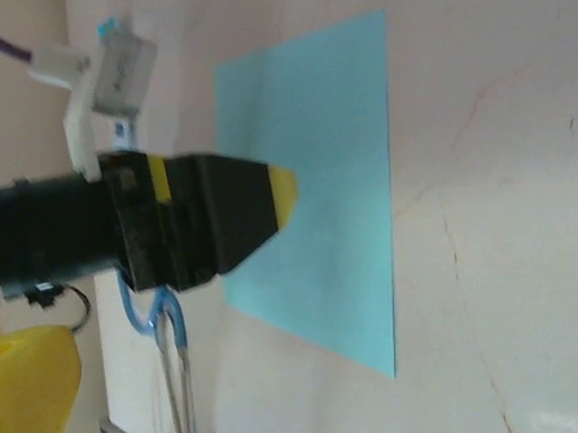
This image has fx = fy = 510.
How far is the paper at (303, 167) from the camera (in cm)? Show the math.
Real size ≈ 19.4 cm
Edge pixels: (299, 38), (309, 340)
Size in pixels = sqrt((309 - 299)^2 + (340 - 38)^2) = 302 px
Distance = focal length * real size / size in pixels = 510 * 19.4 / 302 = 32.8 cm
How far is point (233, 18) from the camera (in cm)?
38.7
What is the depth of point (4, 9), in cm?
78.0
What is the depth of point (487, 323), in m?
0.23
